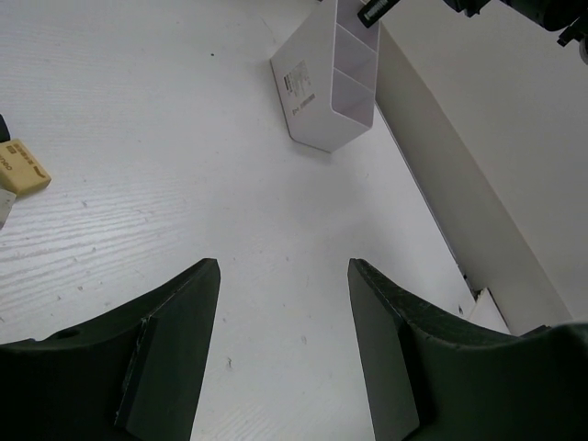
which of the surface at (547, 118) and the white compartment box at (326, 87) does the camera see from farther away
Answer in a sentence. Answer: Comparing the white compartment box at (326, 87) and the surface at (547, 118), the more distant object is the surface at (547, 118).
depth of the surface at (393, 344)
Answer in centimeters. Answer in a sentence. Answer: The distance between the lens and the surface at (393, 344) is 7.8 cm.
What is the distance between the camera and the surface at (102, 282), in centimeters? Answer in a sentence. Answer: Measured from the camera, the surface at (102, 282) is 24.5 cm away.
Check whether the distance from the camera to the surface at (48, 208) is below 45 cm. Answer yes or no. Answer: Yes
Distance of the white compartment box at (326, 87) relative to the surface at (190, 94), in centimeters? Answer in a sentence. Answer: distance from the surface at (190, 94) to the white compartment box at (326, 87) is roughly 15.9 cm
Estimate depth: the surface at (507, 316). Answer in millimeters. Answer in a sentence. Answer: Looking through the camera, the surface at (507, 316) is about 756 mm away.
